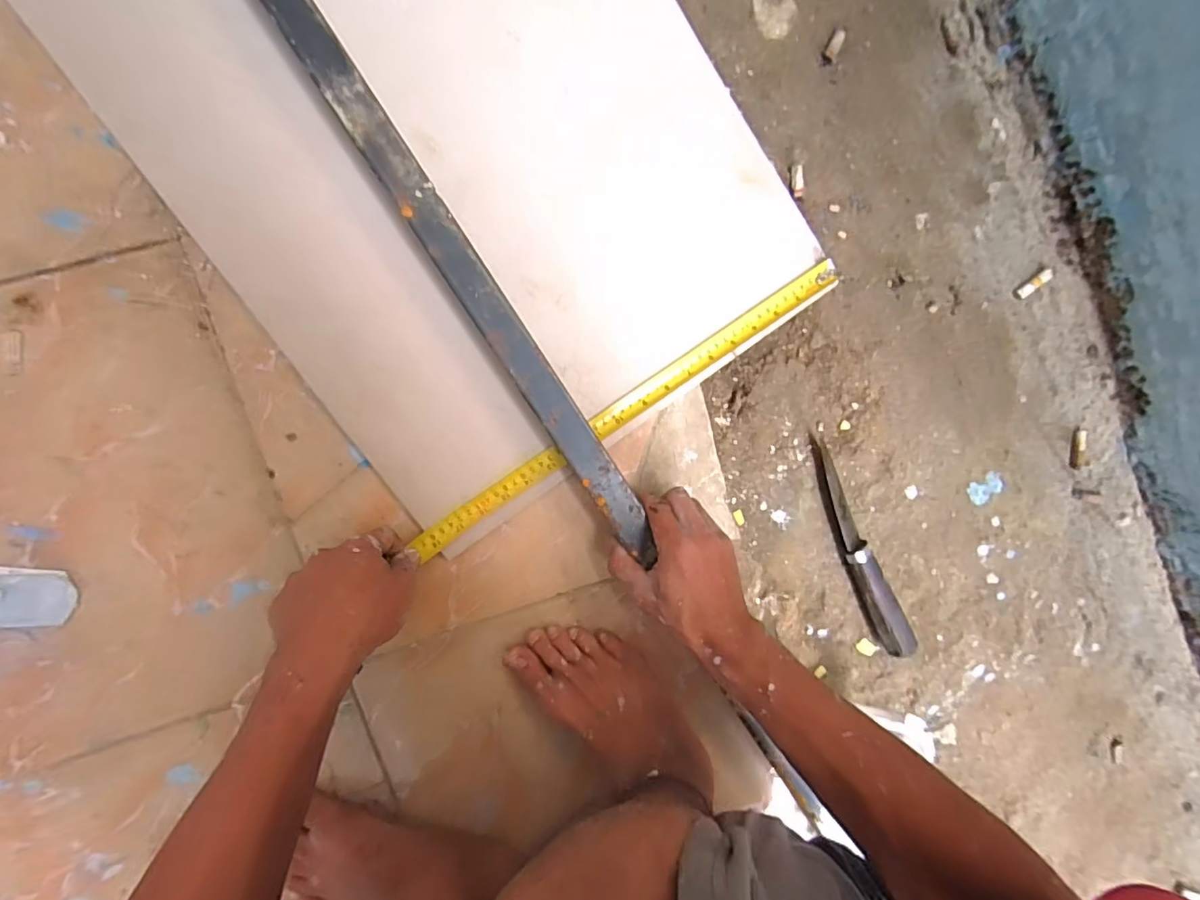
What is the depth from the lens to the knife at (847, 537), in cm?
55.0
